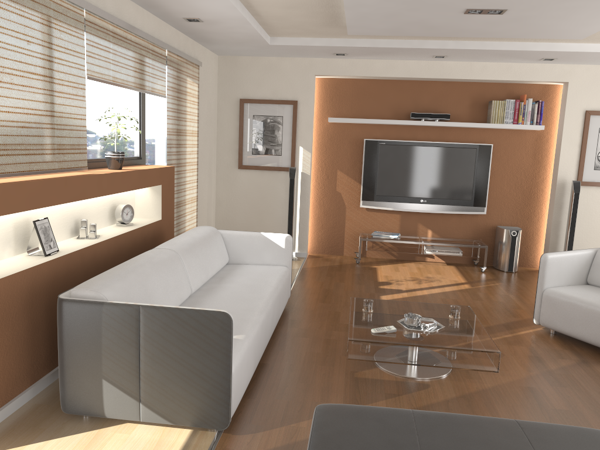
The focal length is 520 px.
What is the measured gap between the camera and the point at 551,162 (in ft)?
21.3

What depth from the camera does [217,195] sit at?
680 centimetres

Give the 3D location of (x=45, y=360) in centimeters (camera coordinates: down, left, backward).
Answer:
(79, 149, -303)

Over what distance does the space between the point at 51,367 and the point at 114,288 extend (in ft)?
2.73

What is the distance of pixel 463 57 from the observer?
591 cm

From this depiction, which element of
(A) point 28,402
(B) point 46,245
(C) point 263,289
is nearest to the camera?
(A) point 28,402

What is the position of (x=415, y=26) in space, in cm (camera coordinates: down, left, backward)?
(-172, -100, -450)

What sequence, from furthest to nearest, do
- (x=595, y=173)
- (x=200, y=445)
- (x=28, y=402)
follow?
1. (x=595, y=173)
2. (x=28, y=402)
3. (x=200, y=445)

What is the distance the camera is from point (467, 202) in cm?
659

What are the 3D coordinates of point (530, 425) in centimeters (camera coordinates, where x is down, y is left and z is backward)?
(84, -96, -217)

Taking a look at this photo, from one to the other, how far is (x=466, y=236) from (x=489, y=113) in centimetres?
157

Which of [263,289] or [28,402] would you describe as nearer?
[28,402]

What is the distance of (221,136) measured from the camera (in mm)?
6677

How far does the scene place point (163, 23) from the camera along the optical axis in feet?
15.5

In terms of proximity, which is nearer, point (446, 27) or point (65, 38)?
point (65, 38)

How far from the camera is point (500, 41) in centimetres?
536

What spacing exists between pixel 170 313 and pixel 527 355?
2.68 metres

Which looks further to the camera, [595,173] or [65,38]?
[595,173]

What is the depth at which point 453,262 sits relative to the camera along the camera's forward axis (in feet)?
22.4

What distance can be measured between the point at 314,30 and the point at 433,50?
134cm

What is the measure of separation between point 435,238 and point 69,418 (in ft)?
16.4

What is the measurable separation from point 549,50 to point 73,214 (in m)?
4.81

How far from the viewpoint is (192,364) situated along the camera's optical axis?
2.52m
